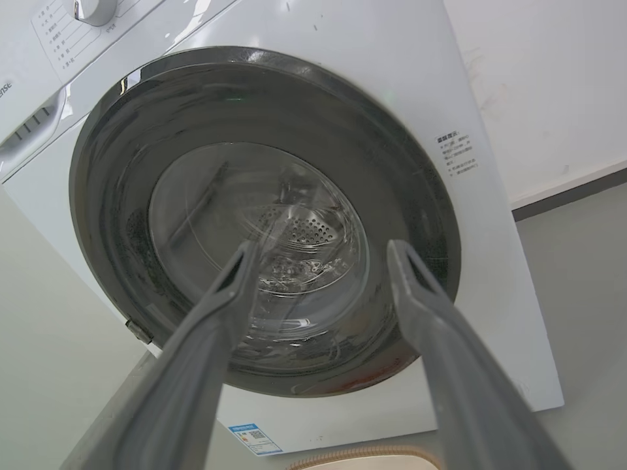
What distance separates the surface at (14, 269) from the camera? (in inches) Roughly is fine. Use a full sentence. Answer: The distance from the camera to the surface at (14, 269) is 44 in.
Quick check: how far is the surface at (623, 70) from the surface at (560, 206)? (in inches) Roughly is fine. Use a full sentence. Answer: A string stretched from the surface at (623, 70) to the surface at (560, 206) would measure 15 in.
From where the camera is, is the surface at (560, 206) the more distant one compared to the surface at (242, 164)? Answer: yep
